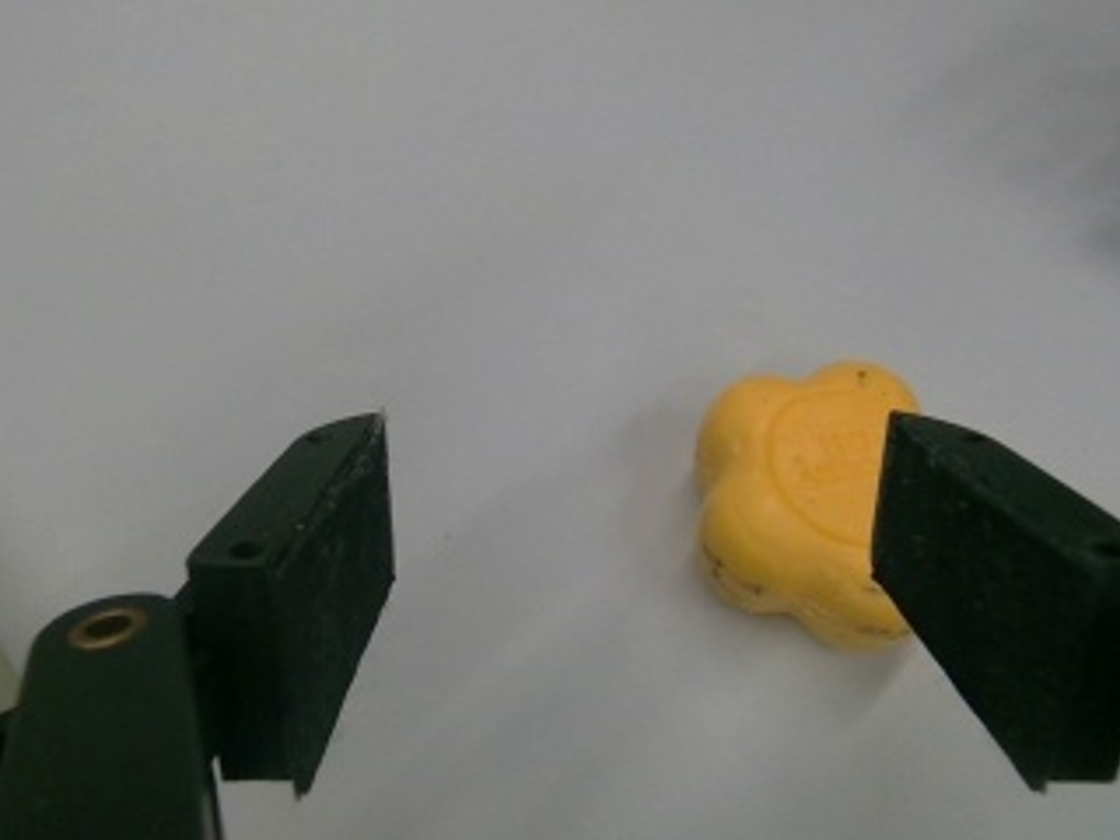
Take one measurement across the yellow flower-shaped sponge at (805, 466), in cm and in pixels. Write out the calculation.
True span ≈ 5.6 cm
Opposite edges: (800, 623), (808, 374)
Span in the image = √((808 - 800)² + (623 - 374)²) = 249 px
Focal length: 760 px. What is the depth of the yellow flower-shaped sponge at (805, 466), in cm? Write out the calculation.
Distance from the camera = focal length × true span / span in the image = 760 × 5.6 / 249 = 17.1 cm
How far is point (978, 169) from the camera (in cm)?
26.3
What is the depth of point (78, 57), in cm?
28.1
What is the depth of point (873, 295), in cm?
23.2
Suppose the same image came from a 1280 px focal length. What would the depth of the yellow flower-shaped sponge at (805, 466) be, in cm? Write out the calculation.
Distance from the camera = focal length × true span / span in the image = 1280 × 5.6 / 249 = 28.8 cm
